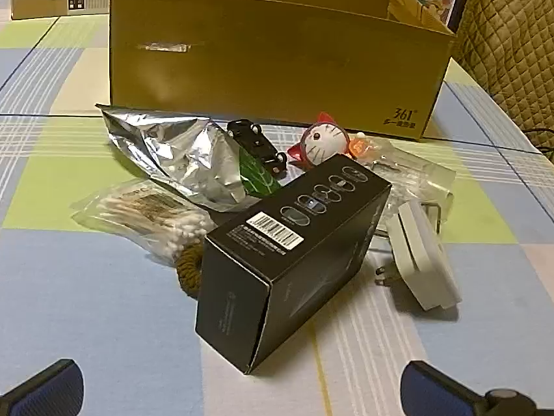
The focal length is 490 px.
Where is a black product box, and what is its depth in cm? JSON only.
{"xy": [288, 263], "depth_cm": 22.9}
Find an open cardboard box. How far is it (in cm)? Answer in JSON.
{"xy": [281, 55], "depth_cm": 42.9}
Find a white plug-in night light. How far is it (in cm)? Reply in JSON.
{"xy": [424, 257], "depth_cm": 28.5}
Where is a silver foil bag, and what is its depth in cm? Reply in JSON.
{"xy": [184, 153], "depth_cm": 37.3}
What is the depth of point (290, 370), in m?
0.278
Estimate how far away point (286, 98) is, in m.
0.464
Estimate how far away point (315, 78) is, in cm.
44.7
